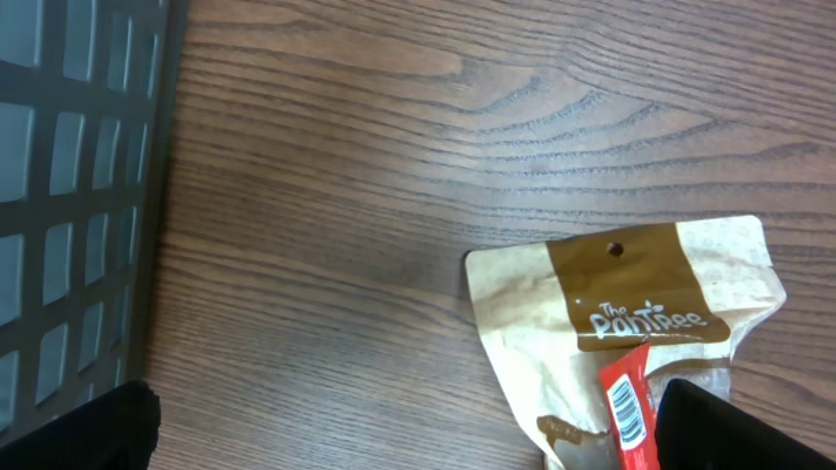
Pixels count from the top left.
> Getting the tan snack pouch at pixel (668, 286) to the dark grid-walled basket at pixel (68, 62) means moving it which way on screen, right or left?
left
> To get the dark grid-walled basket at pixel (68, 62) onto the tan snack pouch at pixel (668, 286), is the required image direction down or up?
down
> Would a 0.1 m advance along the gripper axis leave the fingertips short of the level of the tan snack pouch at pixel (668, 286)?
yes
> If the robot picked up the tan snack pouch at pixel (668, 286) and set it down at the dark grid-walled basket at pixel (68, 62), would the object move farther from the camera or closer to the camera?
closer
